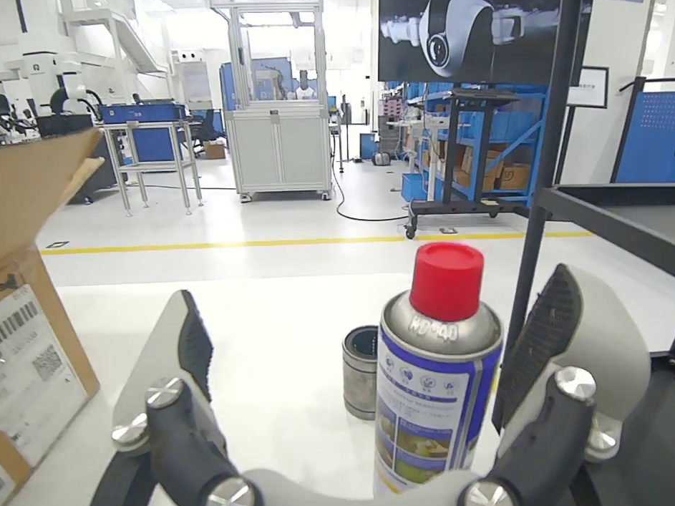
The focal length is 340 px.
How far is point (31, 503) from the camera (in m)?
0.238
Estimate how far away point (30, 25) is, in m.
4.125
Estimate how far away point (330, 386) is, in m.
0.340
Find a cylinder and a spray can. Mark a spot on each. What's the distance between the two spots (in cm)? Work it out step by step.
Cylinder: pixel (360, 374), depth ≈ 28.2 cm
Spray can: pixel (439, 374), depth ≈ 15.8 cm
Offset across the image ≈ 5.3 cm
Depth offset = 28.2 − 15.8 = 12.4 cm
Straight-line distance = √(offset across the image² + depth offset²) = √(5.3² + 12.4²) = 13.5 cm
